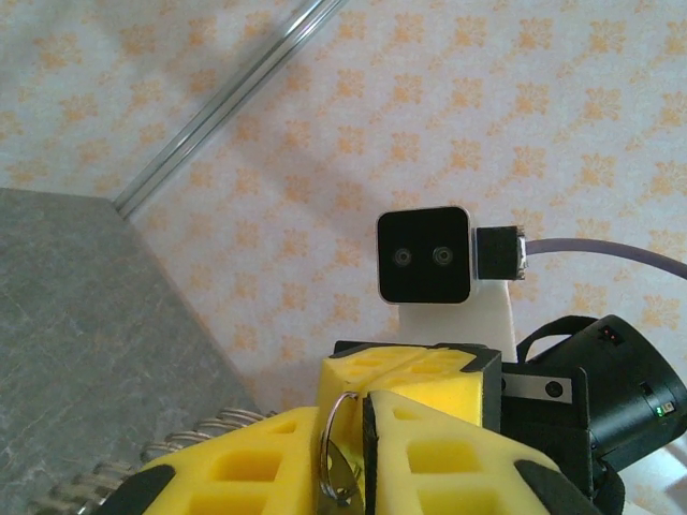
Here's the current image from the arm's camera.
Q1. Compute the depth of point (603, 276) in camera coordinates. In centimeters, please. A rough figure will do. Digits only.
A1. 62

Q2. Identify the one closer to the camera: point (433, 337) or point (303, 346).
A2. point (433, 337)

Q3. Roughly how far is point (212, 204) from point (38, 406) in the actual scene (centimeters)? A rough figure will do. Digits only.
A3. 43

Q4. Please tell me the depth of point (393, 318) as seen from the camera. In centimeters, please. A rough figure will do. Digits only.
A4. 70

